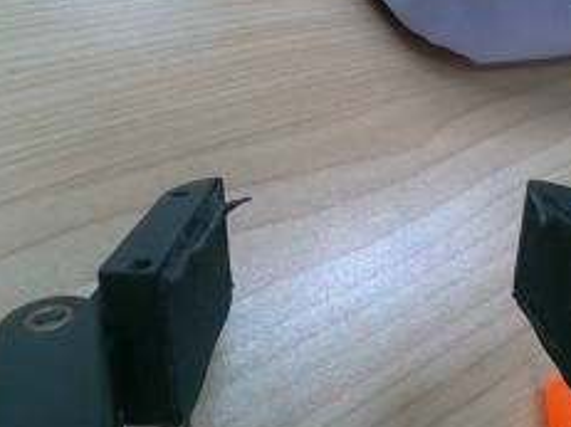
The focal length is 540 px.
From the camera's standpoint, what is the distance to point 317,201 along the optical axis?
14.1 cm

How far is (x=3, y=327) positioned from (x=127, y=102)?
0.296ft

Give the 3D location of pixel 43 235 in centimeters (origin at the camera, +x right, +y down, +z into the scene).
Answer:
(-5.3, 0.5, 12.5)

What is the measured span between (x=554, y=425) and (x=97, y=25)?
0.526 ft

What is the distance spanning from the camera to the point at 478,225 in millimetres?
145

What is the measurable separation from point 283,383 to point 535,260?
0.057 meters

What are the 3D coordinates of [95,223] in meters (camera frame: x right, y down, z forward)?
(-0.043, 0.002, 0.128)

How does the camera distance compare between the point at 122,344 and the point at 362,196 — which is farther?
the point at 362,196

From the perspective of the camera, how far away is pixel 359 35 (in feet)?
0.592

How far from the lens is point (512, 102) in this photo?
176 mm

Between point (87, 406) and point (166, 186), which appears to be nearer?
point (87, 406)

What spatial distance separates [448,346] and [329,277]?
33 millimetres

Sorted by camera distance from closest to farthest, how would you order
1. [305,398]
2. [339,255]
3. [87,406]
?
[87,406]
[305,398]
[339,255]

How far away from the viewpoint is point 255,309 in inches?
4.82

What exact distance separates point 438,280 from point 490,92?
7.8 cm

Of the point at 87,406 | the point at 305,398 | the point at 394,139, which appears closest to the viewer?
the point at 87,406

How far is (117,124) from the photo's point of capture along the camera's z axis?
144 mm

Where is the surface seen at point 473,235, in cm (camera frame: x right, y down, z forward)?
(5.2, 0.6, 14.3)

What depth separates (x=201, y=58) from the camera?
16.3cm

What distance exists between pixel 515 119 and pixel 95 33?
0.132m

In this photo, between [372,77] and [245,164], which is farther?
[372,77]

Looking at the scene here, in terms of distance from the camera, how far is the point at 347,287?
0.423ft

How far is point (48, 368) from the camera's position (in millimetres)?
63
